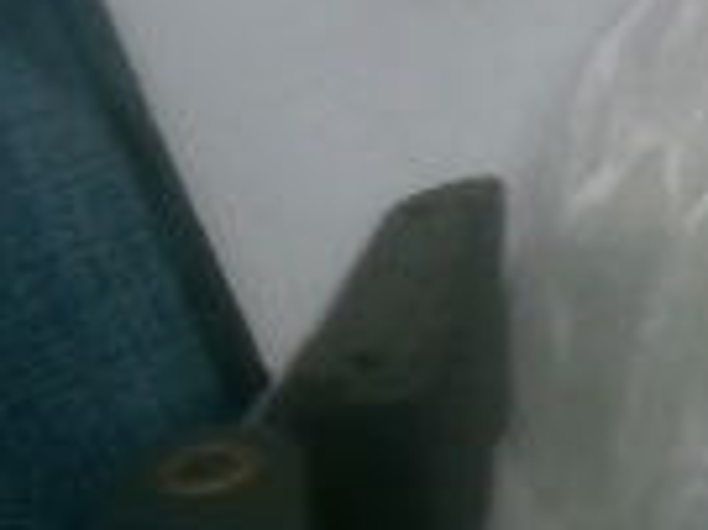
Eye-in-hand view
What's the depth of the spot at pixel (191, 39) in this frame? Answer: The spot at pixel (191, 39) sits about 5.1 inches away.
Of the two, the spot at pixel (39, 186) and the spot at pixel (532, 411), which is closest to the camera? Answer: The spot at pixel (532, 411), by the look of it.
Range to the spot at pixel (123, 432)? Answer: About 6.5 inches from the camera.
